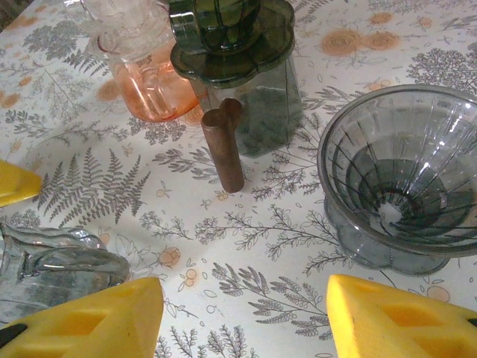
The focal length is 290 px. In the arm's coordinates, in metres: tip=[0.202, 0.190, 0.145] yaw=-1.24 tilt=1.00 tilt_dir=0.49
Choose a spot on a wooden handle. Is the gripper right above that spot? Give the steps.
Wooden handle: at (223, 145)
Spot straight below the gripper: (290, 324)
Gap right in the image ≈ -0.025 m
Gap up in the image ≈ 0.103 m
Image right, in the arm's axes = (cos(yaw), sin(yaw)) = (cos(-1.24), sin(-1.24)) = (0.325, -0.946)
Image up, in the arm's axes = (-sin(yaw), cos(yaw)) = (0.946, 0.325)
Move = gap right × image right + gap up × image up = -0.025 × (0.325, -0.946) + 0.103 × (0.946, 0.325) = (0.089, 0.057) m
Target = tip + move = (0.202, 0.190) + (0.089, 0.057) = (0.291, 0.247) m
Distance to move = √(0.089² + 0.057²) = 0.106 m
Lined up (within 0.02 m)? 0.106 ≥ 0.02, so no
